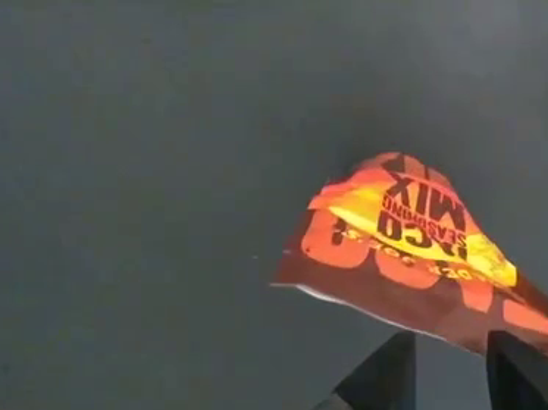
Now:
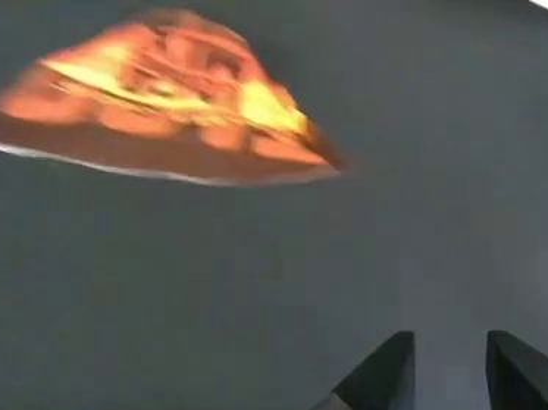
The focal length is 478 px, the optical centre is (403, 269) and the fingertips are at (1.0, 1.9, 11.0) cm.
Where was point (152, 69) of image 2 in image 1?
[400, 216]
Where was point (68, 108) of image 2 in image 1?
[354, 254]
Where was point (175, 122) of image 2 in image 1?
[431, 273]
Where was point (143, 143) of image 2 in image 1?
[411, 295]
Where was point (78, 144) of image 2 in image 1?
[367, 294]
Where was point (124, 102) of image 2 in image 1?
[389, 249]
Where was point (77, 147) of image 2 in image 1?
[366, 297]
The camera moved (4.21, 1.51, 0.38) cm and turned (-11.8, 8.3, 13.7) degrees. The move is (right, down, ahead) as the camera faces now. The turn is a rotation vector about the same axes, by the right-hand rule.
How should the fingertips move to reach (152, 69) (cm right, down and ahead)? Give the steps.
Match in image 1: (400, 216)
Lens distortion: small
Corrected for the turn = (400, 216) rotated by (11.8, -8.3, -13.7) degrees = (303, 123)
Shift in x = 303 - 152 = 151 px
Pixels from centre = 303 - 403 = -100 px
Depth = (focal length * move right - pixels from centre * move ahead) / shift = (478 * 4.21 - (-100) * 0.38) / 151 = (2012.38 - (-38)) / 151 = 2050.38 / 151 = 13.6 cm
Right of the camera = (x - centre x) * depth / focal length = (152 - 403) * 13.6 / 478 = -7.1 cm
Down from the camera = (y - centre y) * depth / focal length = (69 - 269) * 13.6 / 478 = -5.7 cm
Offset = (right, down, depth) - fingertips = (-7.1, -5.7, 13.6) - (1.0, 1.9, 11.0) = (-8.1, -7.6, 2.6) cm
Between the fingers? no
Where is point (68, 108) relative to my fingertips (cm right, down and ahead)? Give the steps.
Match in image 1: (354, 254)
Lens distortion: small
Corrected for the turn = (354, 254) rotated by (11.8, -8.3, -13.7) degrees = (266, 174)
Shift in x = 266 - 68 = 198 px
Pixels from centre = 266 - 403 = -137 px
Depth = (focal length * move right - pixels from centre * move ahead) / shift = (478 * 4.21 - (-137) * 0.38) / 198 = (2012.38 - (-52.06)) / 198 = 2064.44 / 198 = 10.4 cm
Right of the camera = (x - centre x) * depth / focal length = (68 - 403) * 10.4 / 478 = -7.3 cm
Down from the camera = (y - centre y) * depth / focal length = (108 - 269) * 10.4 / 478 = -3.5 cm
Offset = (right, down, depth) - fingertips = (-7.3, -3.5, 10.4) - (1.0, 1.9, 11.0) = (-8.3, -5.4, -0.6) cm
Between the fingers? no
